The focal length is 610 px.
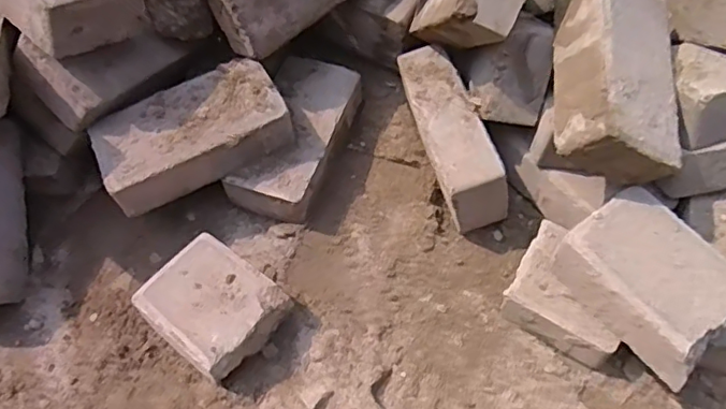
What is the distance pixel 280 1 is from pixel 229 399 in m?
0.433

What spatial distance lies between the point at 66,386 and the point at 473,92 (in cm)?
53.3

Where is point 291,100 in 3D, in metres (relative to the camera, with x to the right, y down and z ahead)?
(-0.088, -0.129, 0.752)

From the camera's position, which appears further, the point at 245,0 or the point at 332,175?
the point at 332,175

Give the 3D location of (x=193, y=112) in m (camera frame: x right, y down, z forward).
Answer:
(-0.186, -0.101, 0.667)

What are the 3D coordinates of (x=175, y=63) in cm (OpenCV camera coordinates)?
(-22.2, -16.7, 71.9)

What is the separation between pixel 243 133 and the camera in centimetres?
66.2

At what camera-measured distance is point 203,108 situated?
2.176 ft

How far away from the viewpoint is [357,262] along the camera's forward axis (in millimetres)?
703

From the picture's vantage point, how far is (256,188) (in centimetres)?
69.5

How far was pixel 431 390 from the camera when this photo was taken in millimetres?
622

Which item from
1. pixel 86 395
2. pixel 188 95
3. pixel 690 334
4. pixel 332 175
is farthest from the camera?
pixel 332 175

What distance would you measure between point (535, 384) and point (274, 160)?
366mm

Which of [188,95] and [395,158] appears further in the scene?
[395,158]

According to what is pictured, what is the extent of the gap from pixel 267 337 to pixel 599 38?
0.441 m

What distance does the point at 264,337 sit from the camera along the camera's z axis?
2.079 feet

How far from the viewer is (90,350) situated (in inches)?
25.40

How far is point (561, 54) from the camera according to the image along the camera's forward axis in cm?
61.0

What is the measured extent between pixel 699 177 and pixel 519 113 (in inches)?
7.69

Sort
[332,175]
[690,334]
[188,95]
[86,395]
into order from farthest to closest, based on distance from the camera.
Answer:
[332,175], [188,95], [86,395], [690,334]

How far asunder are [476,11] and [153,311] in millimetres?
432

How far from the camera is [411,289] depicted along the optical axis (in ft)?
2.246

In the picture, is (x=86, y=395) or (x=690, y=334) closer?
(x=690, y=334)
